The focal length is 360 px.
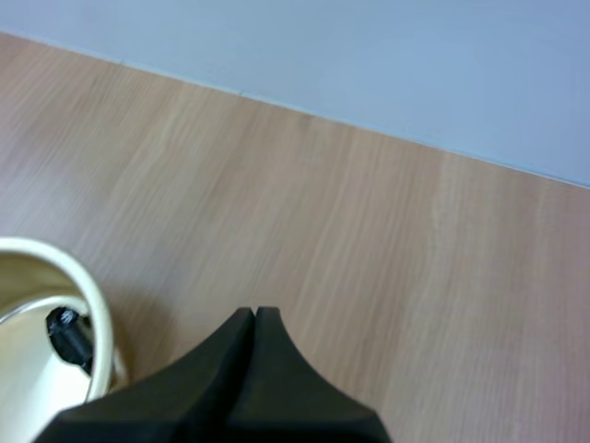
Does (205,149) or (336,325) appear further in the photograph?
(205,149)

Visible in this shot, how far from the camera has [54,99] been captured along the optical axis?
36.4 centimetres

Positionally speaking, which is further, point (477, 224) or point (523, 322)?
point (477, 224)

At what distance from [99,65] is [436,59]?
34.4 centimetres

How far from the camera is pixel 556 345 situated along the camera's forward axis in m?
0.251

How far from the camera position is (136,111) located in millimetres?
354

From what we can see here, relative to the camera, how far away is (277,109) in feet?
1.140

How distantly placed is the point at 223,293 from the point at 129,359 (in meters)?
0.081

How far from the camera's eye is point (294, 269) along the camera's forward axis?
0.922ft

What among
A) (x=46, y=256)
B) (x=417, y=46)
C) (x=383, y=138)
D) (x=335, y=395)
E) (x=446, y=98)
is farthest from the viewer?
(x=383, y=138)

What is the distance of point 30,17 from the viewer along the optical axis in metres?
0.377

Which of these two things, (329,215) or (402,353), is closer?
(402,353)

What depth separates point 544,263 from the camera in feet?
0.902

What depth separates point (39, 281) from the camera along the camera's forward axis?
0.244 meters

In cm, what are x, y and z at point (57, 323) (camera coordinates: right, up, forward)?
(-15.7, -6.4, 23.2)

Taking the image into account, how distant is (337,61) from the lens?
0.281 meters

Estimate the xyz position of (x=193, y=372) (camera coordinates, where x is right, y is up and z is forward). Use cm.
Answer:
(-2.1, -3.0, 7.1)

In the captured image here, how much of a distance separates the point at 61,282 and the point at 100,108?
198 mm

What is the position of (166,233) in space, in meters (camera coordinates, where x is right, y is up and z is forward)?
(-0.109, -0.007, 0.298)

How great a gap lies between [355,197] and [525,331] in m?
0.161

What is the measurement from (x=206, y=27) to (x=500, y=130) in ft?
0.853

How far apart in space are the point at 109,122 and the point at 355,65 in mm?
243

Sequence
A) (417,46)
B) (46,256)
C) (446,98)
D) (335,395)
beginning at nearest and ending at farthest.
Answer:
1. (335,395)
2. (46,256)
3. (417,46)
4. (446,98)
